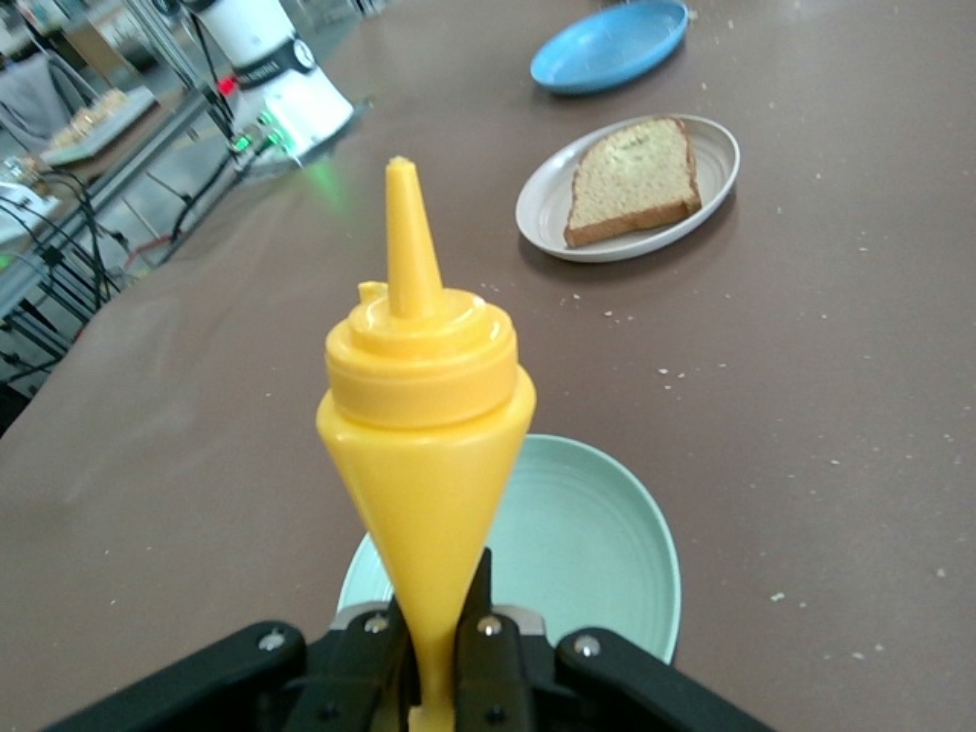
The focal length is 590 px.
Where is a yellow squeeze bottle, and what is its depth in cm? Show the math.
Position in the image: (429, 404)
Edge pixels: (317, 421), (509, 470)
Apparent span = √((509 - 317)² + (470 - 421)²) = 198 px
Physical span ≈ 3.8 cm
Depth = focal length · physical span / apparent span = 590 · 3.8 / 198 = 11.3 cm
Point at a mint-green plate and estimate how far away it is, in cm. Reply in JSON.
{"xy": [584, 555], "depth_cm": 33.3}
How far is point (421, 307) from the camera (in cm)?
10.8
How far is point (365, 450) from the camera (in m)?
0.105
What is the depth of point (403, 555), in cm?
11.5
